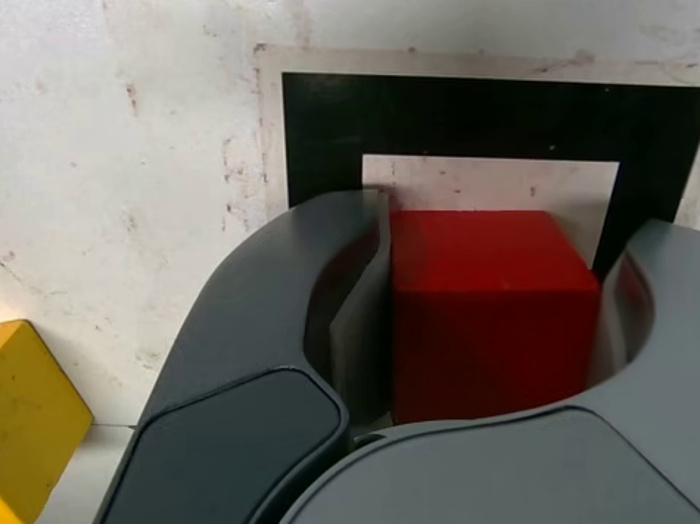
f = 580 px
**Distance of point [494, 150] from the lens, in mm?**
About 134 millimetres

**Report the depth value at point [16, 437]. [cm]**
About 15.3 centimetres

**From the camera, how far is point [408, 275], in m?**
About 0.112 metres

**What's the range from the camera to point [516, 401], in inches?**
About 4.6 inches

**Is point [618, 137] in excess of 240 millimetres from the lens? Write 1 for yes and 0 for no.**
0

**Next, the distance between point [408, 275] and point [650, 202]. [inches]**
About 2.8 inches

